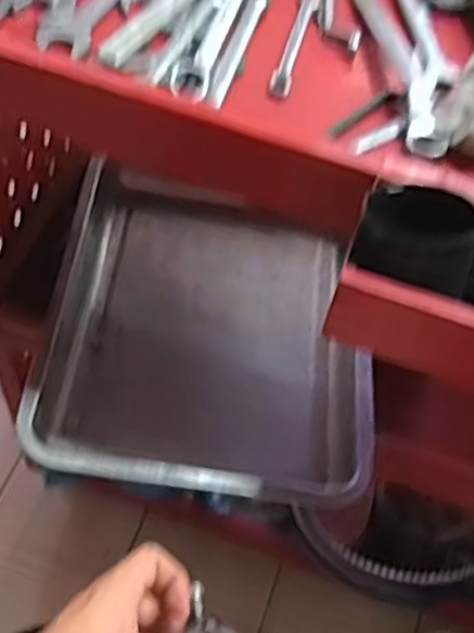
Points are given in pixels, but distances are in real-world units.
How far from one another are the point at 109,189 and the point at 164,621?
1.603ft

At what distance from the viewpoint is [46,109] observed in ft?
2.586

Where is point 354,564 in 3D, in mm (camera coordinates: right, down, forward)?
(144, 307, 933)

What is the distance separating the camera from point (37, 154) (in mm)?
786

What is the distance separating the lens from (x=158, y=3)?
0.615 meters

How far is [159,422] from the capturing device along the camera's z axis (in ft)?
2.304

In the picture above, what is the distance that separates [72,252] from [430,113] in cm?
34.5

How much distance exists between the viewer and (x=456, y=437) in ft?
2.756

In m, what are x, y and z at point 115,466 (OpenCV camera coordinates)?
(-0.095, 0.119, 0.598)

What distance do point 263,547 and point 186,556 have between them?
97 mm

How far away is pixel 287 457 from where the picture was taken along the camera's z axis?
691 mm

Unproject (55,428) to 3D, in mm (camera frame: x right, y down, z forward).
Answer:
(-154, 97, 655)

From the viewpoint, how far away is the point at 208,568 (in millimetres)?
935

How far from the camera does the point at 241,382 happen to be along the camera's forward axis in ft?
2.424

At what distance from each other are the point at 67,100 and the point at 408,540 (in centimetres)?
62.3

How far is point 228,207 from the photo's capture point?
85.2 centimetres

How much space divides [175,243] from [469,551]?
500 mm
